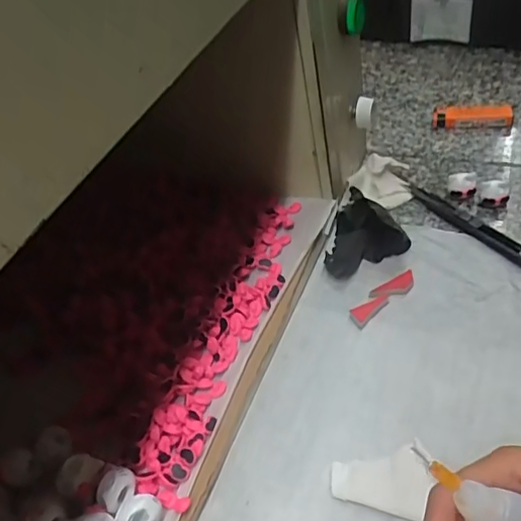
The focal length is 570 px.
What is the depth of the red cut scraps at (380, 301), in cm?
42.7
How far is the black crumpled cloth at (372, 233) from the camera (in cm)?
44.7
